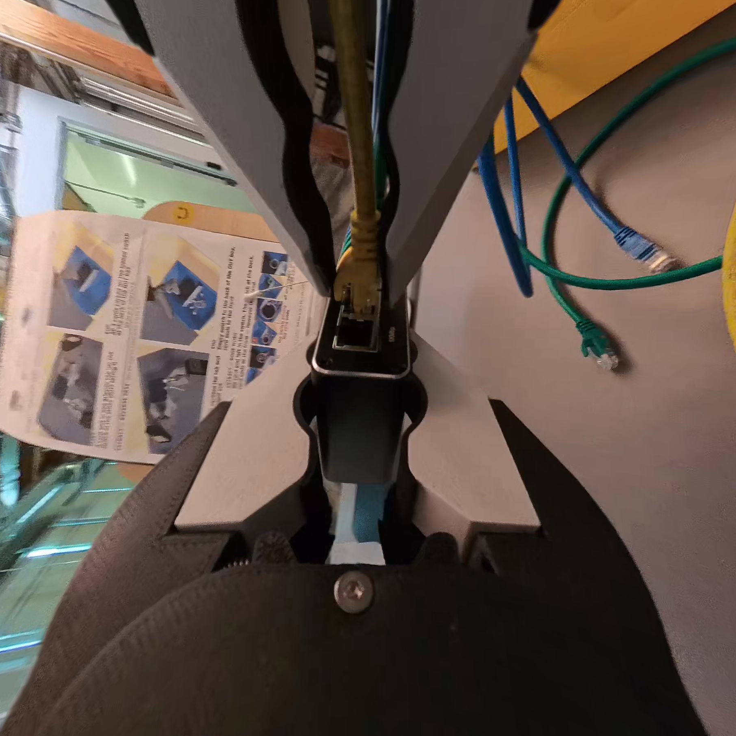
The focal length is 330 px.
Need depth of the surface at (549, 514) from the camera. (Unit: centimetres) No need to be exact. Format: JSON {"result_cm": 7}
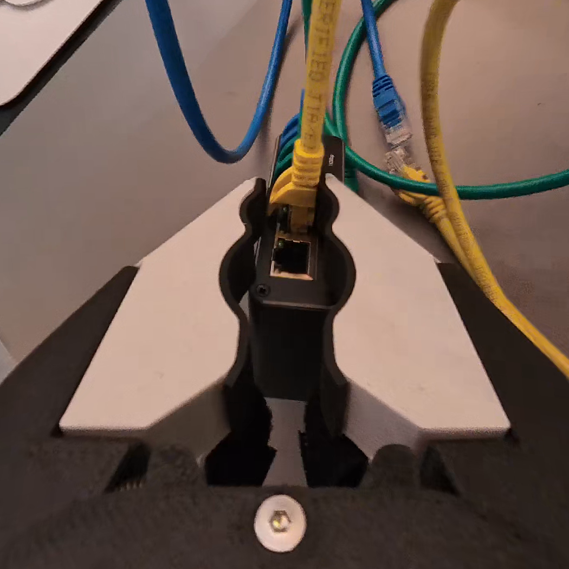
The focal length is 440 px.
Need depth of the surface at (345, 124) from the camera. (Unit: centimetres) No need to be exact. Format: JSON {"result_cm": 22}
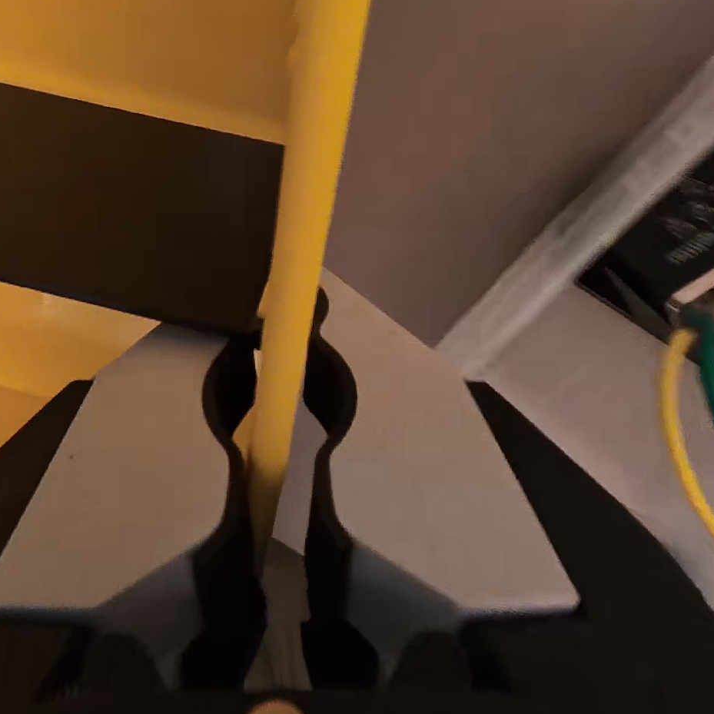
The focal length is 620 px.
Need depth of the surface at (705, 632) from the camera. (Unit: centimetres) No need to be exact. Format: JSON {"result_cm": 7}
